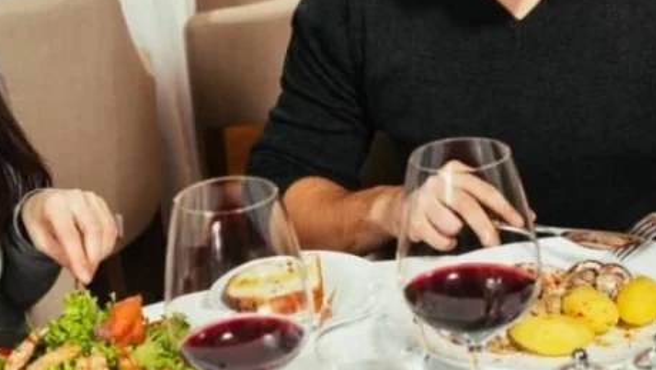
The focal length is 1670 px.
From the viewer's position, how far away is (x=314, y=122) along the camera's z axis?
76.5 inches

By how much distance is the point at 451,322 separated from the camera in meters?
1.19

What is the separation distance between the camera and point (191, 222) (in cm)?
116

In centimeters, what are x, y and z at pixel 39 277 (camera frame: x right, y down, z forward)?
(-31, 10, 182)

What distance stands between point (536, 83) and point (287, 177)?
304mm

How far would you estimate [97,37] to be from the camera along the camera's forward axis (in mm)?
2838

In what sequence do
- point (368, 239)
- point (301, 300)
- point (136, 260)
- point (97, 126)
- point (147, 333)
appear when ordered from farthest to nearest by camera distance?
1. point (136, 260)
2. point (97, 126)
3. point (368, 239)
4. point (147, 333)
5. point (301, 300)

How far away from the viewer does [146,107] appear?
122 inches

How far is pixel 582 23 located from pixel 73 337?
72 cm

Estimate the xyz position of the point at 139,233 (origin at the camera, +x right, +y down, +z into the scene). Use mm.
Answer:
(-361, 93, 3201)

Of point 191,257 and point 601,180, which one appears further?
point 601,180

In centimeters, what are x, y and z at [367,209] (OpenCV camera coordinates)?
(4, 2, 173)

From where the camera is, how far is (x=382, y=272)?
61.9 inches

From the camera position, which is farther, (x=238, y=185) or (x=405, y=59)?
(x=405, y=59)

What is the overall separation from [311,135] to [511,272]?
2.61ft

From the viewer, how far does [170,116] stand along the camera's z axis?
12.2 ft

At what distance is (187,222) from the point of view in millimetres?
1163

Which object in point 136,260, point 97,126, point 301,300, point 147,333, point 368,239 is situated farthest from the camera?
point 136,260

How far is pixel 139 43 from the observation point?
3.81 meters

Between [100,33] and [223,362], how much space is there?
1761mm

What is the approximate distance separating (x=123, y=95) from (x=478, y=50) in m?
1.24

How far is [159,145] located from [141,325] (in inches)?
76.8

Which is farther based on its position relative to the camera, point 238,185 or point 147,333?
point 147,333
